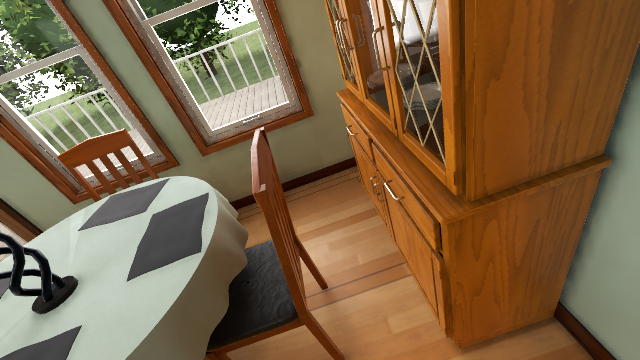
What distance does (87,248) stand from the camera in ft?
3.977

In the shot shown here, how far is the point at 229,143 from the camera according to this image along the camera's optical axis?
6.997ft

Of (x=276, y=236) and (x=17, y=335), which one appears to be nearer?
(x=276, y=236)

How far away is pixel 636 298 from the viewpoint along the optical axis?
2.597 ft

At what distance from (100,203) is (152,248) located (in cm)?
77.1

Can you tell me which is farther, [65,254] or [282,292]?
[65,254]

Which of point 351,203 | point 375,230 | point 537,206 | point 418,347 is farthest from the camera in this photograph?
point 351,203

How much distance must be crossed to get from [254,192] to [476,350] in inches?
44.56

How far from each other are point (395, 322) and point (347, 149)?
1.400 meters

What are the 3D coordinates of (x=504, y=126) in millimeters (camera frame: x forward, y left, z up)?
(613, -403, 117)

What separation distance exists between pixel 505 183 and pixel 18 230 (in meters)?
3.268

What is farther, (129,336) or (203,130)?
(203,130)

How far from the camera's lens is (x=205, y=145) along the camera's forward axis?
2127 mm

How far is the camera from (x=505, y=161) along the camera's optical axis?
0.668 metres

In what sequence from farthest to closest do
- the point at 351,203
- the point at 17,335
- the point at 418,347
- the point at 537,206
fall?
1. the point at 351,203
2. the point at 418,347
3. the point at 17,335
4. the point at 537,206

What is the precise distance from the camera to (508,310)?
3.463 feet

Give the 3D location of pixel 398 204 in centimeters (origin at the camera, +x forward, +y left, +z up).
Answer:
(111.5, -31.2, -9.7)

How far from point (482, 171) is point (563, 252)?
1.736 feet

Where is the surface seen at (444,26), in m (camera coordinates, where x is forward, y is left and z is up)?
(0.507, -0.225, 0.277)

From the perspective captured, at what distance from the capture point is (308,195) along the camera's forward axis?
231.6 cm

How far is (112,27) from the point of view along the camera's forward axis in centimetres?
164.6

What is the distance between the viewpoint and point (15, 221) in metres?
2.185

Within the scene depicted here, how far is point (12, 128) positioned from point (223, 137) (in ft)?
4.350
